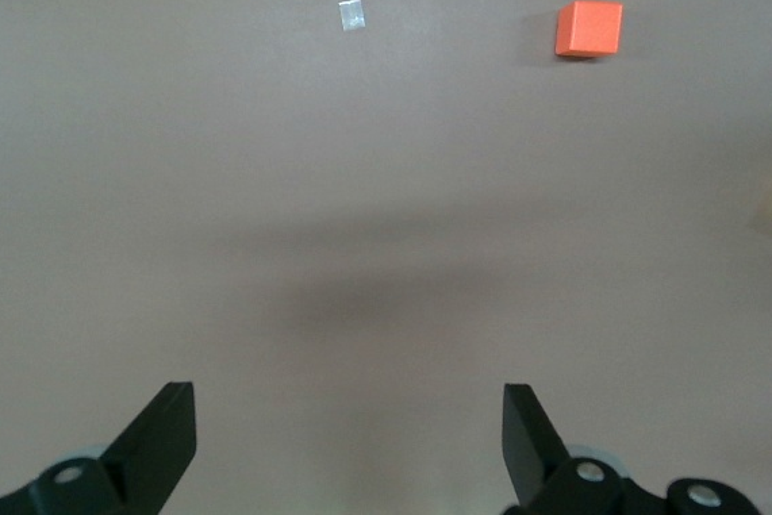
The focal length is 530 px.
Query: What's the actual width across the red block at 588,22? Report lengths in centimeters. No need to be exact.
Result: about 6 centimeters
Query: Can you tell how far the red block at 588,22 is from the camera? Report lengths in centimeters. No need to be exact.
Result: about 52 centimeters
